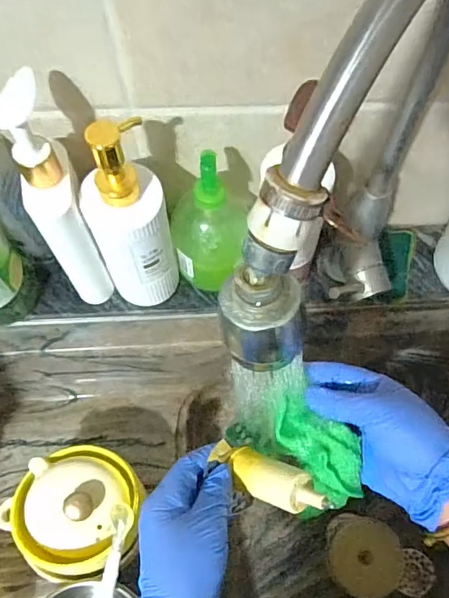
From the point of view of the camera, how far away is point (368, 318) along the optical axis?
1.878 ft

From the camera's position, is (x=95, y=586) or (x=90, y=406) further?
(x=90, y=406)

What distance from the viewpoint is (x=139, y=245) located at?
1.595 feet

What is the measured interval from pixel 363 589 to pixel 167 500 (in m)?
0.404

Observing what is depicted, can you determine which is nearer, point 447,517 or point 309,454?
point 447,517

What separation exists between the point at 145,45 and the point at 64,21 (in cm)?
5.9

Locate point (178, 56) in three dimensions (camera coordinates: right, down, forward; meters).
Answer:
(-0.035, -0.188, 0.441)

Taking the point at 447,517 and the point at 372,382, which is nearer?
the point at 447,517

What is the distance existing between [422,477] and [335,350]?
0.308 metres

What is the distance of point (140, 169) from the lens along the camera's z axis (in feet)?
1.551

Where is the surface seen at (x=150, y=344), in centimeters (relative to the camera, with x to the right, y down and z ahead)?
(-8.7, 5.9, 59.2)

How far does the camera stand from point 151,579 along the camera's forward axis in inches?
10.93

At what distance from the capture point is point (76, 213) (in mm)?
457

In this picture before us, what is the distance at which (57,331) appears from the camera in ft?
1.938

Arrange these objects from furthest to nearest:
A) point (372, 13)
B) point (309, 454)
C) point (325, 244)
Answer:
1. point (325, 244)
2. point (309, 454)
3. point (372, 13)

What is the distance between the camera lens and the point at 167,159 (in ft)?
1.804

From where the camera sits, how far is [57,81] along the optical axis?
462mm

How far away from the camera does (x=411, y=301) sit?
583mm

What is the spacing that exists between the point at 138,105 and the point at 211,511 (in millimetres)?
357

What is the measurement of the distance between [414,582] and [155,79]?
2.168ft

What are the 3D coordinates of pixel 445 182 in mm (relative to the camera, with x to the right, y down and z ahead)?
(256, -129, 586)

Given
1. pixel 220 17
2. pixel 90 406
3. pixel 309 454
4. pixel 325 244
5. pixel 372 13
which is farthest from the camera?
pixel 90 406

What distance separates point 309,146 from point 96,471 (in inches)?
16.83
